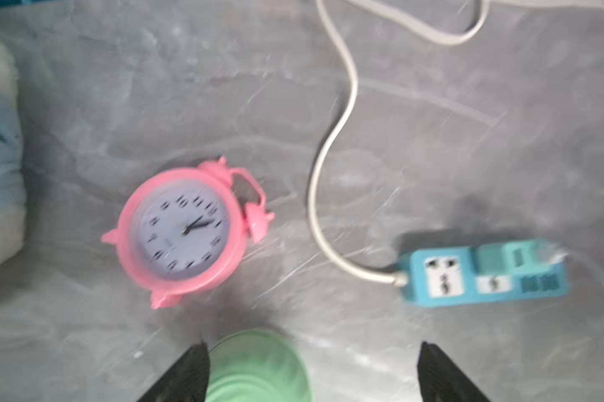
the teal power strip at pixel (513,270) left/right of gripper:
right
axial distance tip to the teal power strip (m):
0.123
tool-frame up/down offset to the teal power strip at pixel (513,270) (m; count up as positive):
-0.069
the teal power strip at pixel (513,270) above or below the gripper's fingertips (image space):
above
